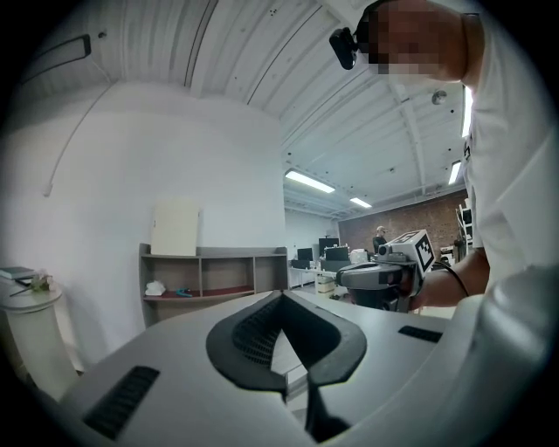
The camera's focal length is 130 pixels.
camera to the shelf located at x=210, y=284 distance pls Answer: 727 millimeters
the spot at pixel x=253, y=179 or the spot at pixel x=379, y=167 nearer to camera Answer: the spot at pixel x=253, y=179
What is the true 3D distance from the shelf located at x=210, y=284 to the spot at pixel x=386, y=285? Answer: 875 millimeters
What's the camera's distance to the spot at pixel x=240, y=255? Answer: 785 millimeters
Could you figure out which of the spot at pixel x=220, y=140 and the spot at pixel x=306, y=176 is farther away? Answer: the spot at pixel x=306, y=176
